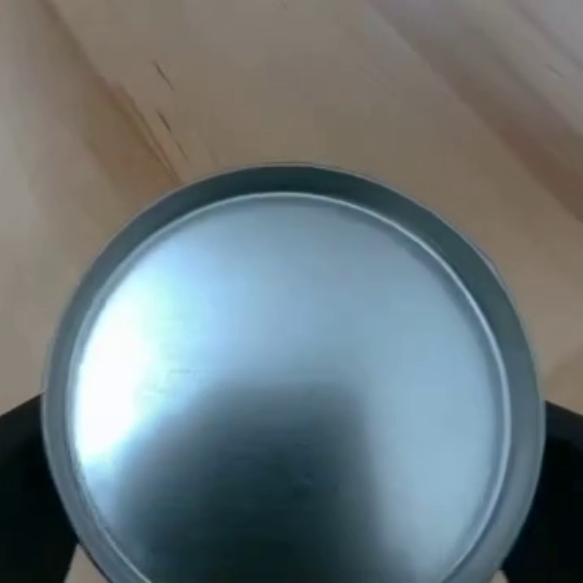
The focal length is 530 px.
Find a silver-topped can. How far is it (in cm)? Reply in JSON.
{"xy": [292, 428], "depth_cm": 7.5}
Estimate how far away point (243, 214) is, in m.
0.08
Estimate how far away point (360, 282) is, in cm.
7.8
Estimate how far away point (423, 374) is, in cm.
7.5
